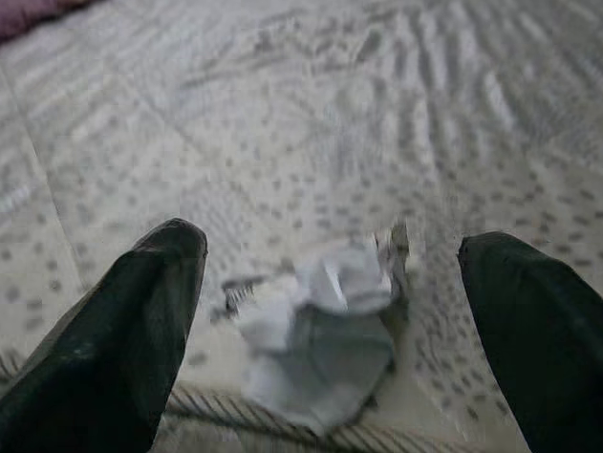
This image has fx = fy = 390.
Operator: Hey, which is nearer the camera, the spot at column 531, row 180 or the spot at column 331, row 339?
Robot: the spot at column 331, row 339
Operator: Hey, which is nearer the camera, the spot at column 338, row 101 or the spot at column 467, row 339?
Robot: the spot at column 467, row 339
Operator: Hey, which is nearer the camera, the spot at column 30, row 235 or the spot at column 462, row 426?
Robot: the spot at column 462, row 426
